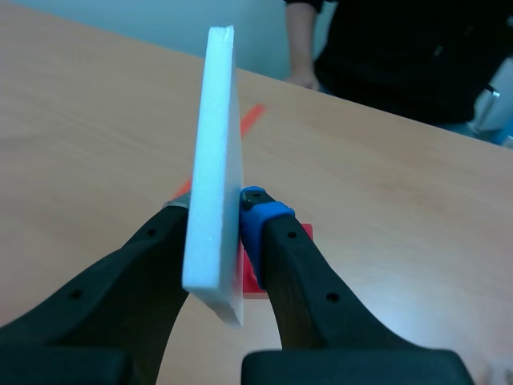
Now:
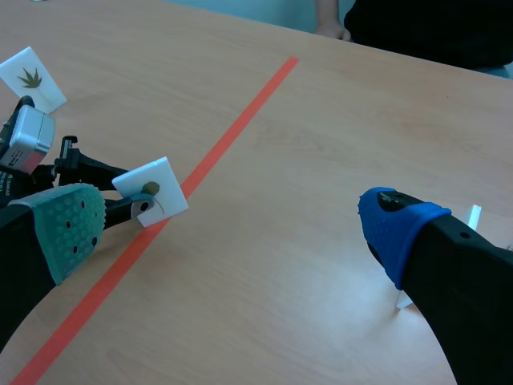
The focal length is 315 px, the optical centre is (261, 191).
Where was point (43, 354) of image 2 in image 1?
out of view
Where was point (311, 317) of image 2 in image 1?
out of view
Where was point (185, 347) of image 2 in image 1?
out of view
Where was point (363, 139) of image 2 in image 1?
[341, 203]
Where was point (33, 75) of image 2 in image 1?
out of view
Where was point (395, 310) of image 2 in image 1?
out of view
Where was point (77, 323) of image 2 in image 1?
out of view
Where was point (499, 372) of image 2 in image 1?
on the gripper
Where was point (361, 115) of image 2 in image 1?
[338, 174]
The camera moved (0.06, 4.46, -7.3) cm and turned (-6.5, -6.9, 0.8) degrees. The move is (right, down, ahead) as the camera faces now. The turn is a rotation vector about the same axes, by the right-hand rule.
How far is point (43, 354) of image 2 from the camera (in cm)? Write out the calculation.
In image 1: out of view, so can't triangulate
Estimated depth ≈ 29.5 cm
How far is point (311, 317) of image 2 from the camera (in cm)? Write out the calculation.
In image 1: out of view, so can't triangulate
Estimated depth ≈ 31.0 cm
